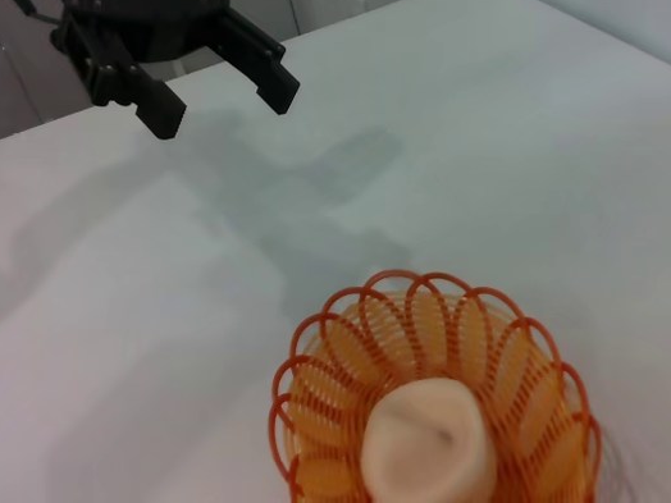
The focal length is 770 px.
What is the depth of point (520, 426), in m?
0.355
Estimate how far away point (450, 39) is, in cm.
74.9
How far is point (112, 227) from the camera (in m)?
0.578
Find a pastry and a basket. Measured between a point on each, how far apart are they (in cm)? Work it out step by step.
Pastry: pixel (430, 440), depth ≈ 33.0 cm
Basket: pixel (534, 407), depth ≈ 35.3 cm
Difference in the image plane ≈ 4.9 cm
Depth difference = 35.3 − 33.0 = 2.3 cm
Straight-line distance = √(difference in the image plane² + depth difference²) = √(4.9² + 2.3²) = 5.4 cm
